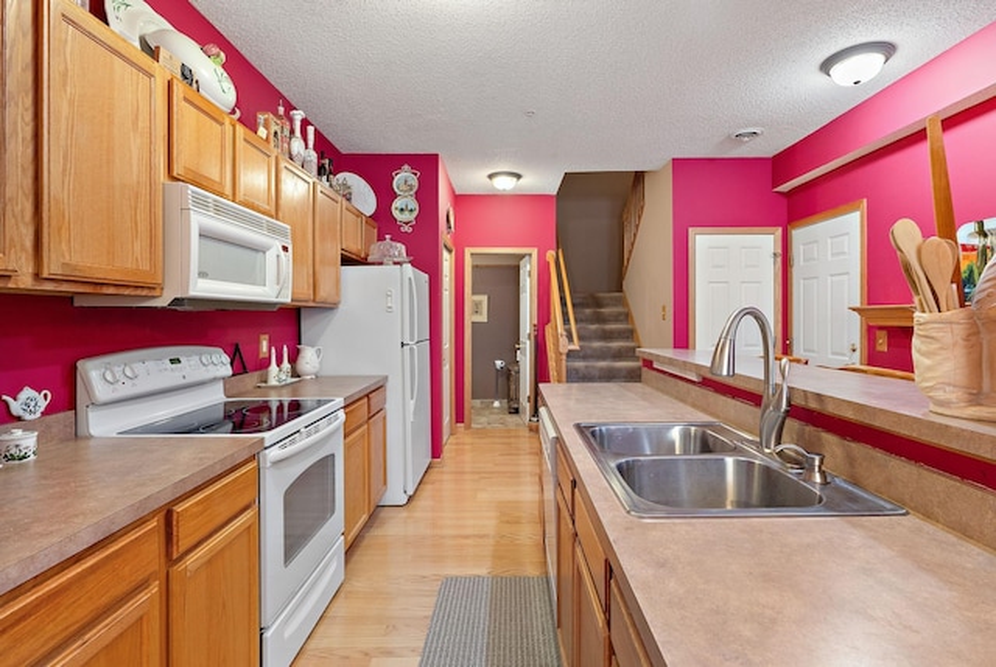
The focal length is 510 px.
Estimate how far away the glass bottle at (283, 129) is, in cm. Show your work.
Opposite edges: (282, 98), (285, 154)
Real size across the view ≈ 30.4 cm
Size in the image = √((285 − 282)² + (154 − 98)²) = 56 px
Depth = focal length × real size / size in the image = 510 × 30.4 / 56 = 276.9 cm
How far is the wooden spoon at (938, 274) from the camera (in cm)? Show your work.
Opposite edges: (937, 237), (939, 311)
Real size across the view ≈ 12.8 cm
Size in the image = √((939 − 937)² + (311 − 237)²) = 74 px
Depth = focal length × real size / size in the image = 510 × 12.8 / 74 = 88.2 cm
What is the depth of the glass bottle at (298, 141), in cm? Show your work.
Opposite edges: (298, 109), (298, 165)
Real size across the view ≈ 31.5 cm
Size in the image = 165 − 109 = 56 px
Depth = focal length × real size / size in the image = 510 × 31.5 / 56 = 286.9 cm
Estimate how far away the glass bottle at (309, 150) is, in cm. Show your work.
Opposite edges: (313, 125), (310, 173)
Real size across the view ≈ 28.9 cm
Size in the image = √((313 − 310)² + (173 − 125)²) = 48 px
Depth = focal length × real size / size in the image = 510 × 28.9 / 48 = 307.1 cm
